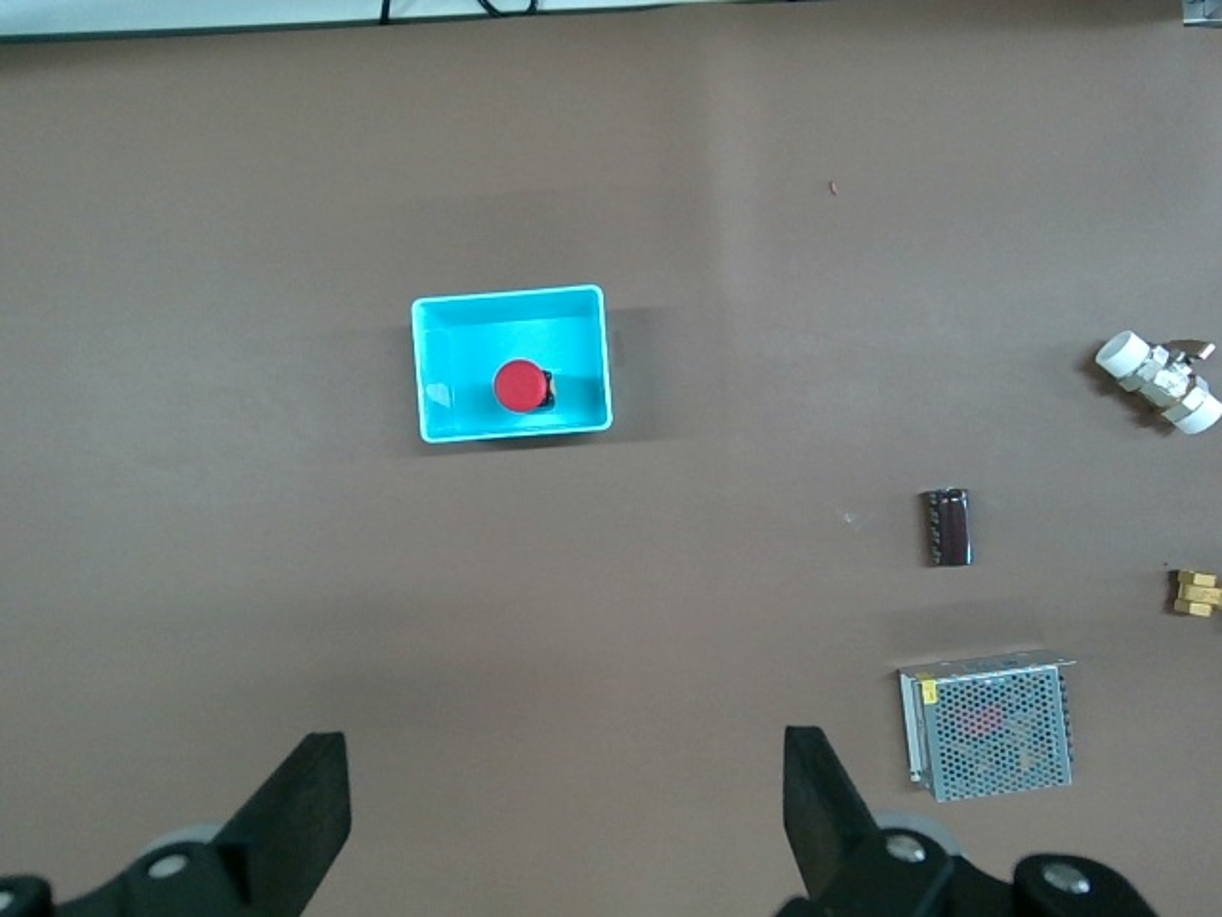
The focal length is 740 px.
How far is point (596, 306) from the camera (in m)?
0.57
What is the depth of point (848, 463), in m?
0.62
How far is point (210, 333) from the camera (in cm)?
62.4
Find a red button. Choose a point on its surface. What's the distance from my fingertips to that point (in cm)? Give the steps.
Where the fingertips would meet: pixel (570, 746), depth: about 16.4 cm
Red button: pixel (520, 383), depth: about 53.8 cm
Forward = object depth - fingertip depth = 53.8 - 16.4 = 37.4 cm
Right of the fingertips: about -6.0 cm
Down from the fingertips: about -12.3 cm
Total distance = sqrt(forward^2 + right^2 + down^2) = sqrt(37.4^2 + (-6.0)^2 + (-12.3)^2) = 39.8 cm
